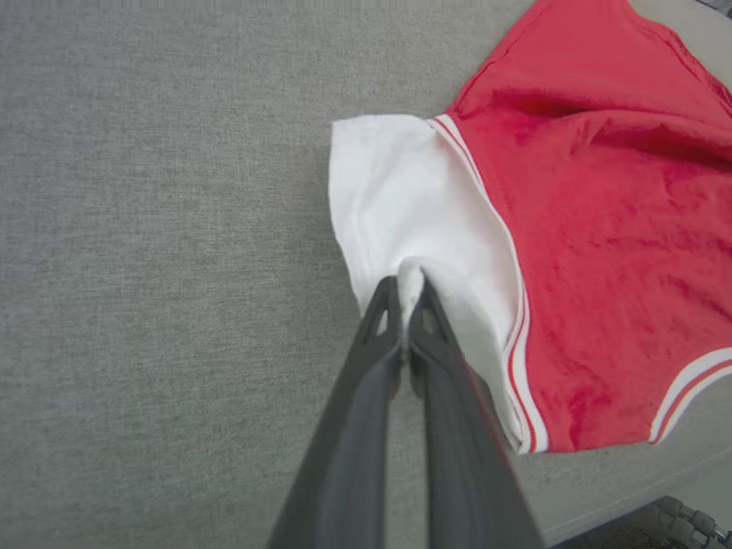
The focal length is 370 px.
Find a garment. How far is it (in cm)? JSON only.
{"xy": [603, 210], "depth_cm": 22.2}
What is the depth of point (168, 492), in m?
0.126
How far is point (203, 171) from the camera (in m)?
0.157
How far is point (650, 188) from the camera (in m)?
0.240
